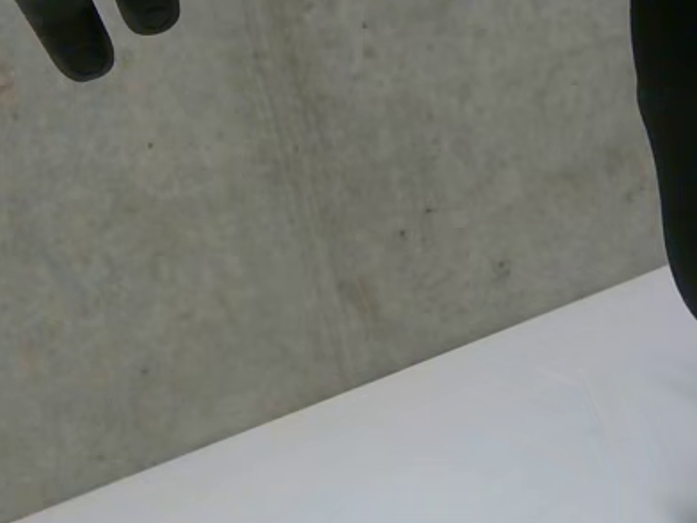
The z-distance from the camera to the surface at (278, 22) is 28 inches.
The surface at (470, 134) is at a depth of 31 inches.
The surface at (600, 150) appears at a camera distance of 34 inches.
